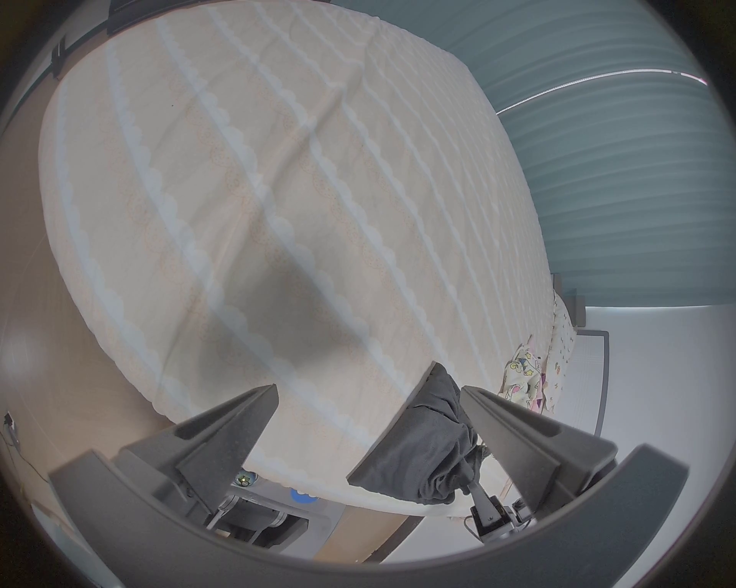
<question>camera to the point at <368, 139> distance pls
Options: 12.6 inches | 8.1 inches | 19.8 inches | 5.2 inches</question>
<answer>8.1 inches</answer>
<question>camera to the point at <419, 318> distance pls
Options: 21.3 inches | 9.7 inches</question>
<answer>9.7 inches</answer>
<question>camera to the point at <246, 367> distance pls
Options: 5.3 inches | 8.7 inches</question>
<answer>5.3 inches</answer>
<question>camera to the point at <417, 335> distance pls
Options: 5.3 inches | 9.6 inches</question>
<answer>9.6 inches</answer>
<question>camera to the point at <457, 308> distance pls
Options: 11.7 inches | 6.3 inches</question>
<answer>11.7 inches</answer>
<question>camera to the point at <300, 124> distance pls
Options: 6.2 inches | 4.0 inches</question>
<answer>6.2 inches</answer>
